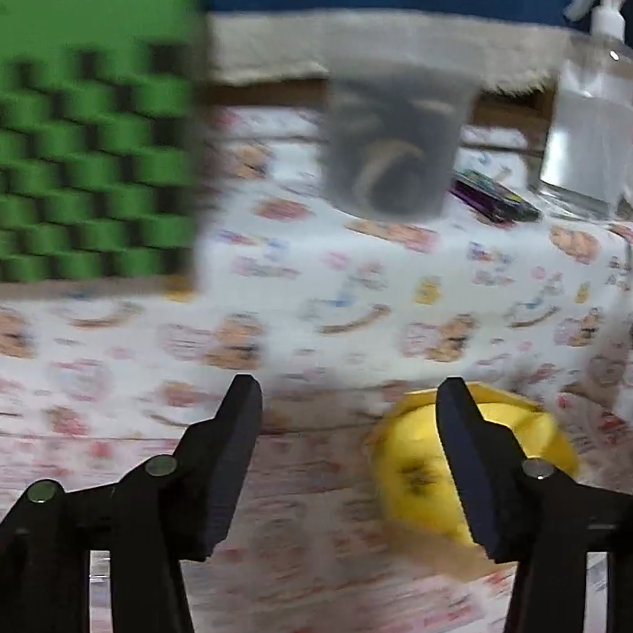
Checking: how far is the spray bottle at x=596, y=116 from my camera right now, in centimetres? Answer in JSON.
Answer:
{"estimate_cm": 27.3}
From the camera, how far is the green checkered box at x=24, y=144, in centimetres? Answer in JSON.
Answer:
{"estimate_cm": 11.9}
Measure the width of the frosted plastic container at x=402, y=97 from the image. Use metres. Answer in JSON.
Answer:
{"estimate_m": 0.080}
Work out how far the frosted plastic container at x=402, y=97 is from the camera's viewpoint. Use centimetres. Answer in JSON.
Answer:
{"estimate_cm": 20.1}
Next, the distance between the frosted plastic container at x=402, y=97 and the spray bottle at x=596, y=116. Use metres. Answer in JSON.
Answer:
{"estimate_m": 0.188}
